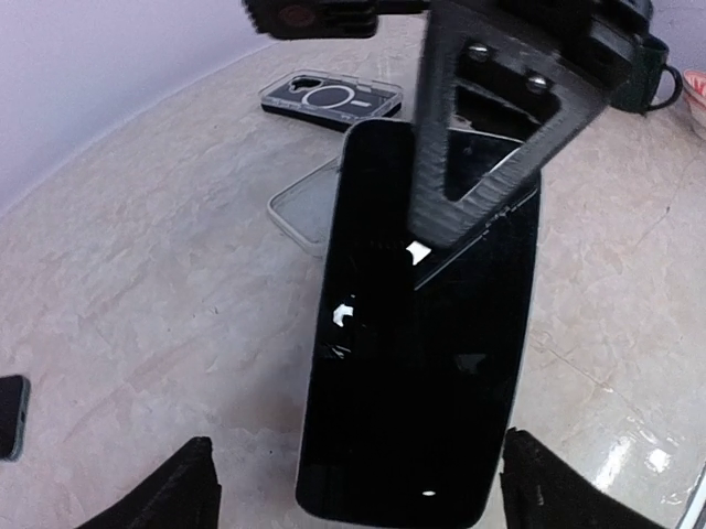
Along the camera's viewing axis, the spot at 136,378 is 0.219 m out.
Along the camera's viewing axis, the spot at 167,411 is 0.203 m out.
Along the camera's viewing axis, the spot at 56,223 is 0.345 m out.
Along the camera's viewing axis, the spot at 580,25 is 0.088 m out.
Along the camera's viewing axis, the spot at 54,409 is 0.207 m out.
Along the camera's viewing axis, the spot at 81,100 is 0.433 m out.
